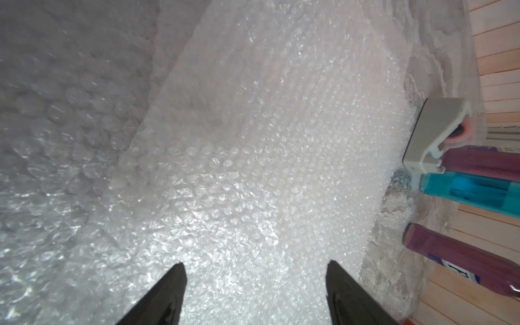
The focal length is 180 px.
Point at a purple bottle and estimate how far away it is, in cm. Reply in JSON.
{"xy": [423, 244], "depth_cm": 36.2}
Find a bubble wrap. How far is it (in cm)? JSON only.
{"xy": [259, 161], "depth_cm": 16.6}
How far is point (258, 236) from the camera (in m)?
0.18
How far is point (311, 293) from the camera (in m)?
0.25
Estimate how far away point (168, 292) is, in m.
0.07
